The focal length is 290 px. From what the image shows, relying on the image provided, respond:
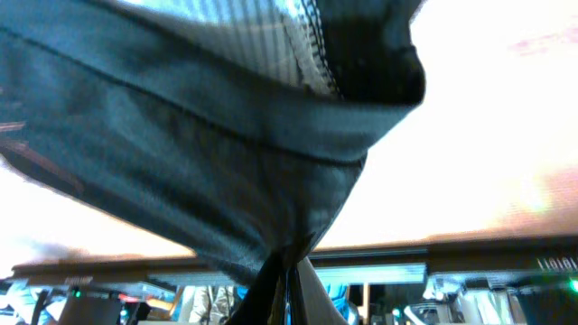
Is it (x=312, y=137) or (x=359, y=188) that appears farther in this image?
(x=359, y=188)

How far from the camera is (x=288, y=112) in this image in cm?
13.1

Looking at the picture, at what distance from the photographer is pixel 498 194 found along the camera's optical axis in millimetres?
187

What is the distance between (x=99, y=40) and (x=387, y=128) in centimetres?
12.9

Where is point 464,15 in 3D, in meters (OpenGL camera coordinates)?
(0.058, 0.048, -0.095)

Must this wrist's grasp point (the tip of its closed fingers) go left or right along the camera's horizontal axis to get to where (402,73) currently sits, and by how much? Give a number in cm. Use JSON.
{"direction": "right", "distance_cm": 4.5}

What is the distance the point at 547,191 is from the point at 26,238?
46.5 cm

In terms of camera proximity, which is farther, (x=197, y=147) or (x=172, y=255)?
(x=172, y=255)

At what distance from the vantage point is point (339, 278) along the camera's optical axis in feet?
0.957

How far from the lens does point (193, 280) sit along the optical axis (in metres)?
0.339

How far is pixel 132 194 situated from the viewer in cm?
19.2

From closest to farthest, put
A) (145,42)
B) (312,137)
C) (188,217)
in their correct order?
(145,42), (312,137), (188,217)

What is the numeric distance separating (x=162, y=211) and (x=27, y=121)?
89 mm

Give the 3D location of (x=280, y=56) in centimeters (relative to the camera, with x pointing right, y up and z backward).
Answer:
(-0.2, 4.1, -11.4)

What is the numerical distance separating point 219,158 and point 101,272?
1.021ft

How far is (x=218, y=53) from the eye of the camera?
0.387 feet

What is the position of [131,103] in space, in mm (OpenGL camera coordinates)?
(-75, 28, -141)

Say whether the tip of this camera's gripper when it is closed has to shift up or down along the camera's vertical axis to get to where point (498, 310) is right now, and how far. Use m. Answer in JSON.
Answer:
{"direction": "down", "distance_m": 0.080}

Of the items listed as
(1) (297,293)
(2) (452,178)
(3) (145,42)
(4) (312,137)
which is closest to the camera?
(1) (297,293)

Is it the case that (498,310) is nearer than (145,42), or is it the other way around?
(145,42)

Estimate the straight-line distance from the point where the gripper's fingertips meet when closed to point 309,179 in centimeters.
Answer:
6.9

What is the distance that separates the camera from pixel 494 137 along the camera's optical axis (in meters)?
0.143

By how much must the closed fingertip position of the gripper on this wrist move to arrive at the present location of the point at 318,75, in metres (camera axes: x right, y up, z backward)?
(0.013, 0.069, -0.022)

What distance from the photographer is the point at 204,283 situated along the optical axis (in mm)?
339

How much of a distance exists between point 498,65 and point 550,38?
0.016m

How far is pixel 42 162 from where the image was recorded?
18.1 cm
